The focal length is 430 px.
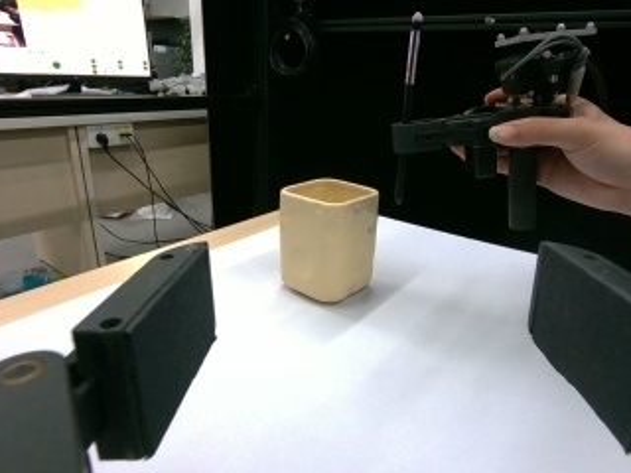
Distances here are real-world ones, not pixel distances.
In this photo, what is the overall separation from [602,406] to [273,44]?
1517mm

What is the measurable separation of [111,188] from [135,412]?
179.1cm

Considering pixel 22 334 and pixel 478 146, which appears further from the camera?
pixel 22 334

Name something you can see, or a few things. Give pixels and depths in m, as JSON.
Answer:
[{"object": "pen", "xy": [407, 119], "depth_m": 0.358}, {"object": "cream square cup", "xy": [328, 237], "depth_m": 0.413}]

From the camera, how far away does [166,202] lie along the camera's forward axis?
1857 mm

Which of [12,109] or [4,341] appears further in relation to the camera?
[12,109]

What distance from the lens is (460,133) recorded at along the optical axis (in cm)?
34.2

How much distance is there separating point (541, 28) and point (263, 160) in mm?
964

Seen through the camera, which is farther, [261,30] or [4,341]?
[261,30]

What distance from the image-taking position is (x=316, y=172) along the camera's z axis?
4.975ft

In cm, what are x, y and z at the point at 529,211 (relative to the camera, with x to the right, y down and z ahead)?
(19.3, -2.2, 37.5)

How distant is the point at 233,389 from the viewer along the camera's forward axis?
327 mm

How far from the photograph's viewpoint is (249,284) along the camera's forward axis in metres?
0.486

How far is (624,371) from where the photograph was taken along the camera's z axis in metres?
0.071

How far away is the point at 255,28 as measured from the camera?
4.774ft

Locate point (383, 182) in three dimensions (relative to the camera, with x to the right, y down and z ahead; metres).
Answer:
(0.216, -0.171, 1.346)

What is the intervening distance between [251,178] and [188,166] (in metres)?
0.412

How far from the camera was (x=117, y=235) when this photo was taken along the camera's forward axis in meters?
1.886
